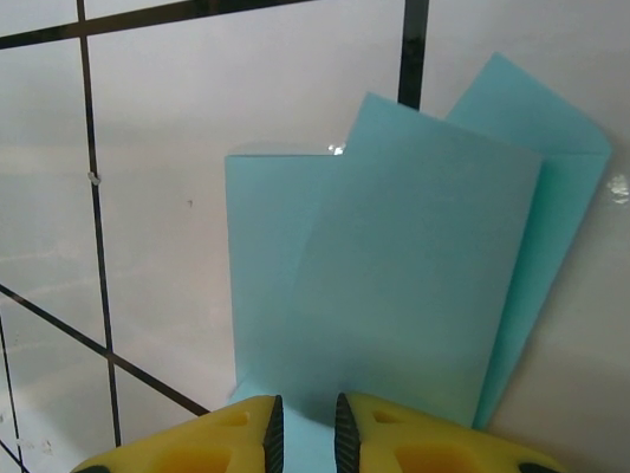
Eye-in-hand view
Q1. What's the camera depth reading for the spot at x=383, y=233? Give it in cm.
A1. Approximately 8.1 cm

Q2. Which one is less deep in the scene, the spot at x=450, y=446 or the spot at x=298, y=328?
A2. The spot at x=450, y=446

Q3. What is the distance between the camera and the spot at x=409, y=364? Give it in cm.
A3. Approximately 8.3 cm

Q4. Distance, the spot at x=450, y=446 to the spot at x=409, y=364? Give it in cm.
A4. Approximately 1.7 cm

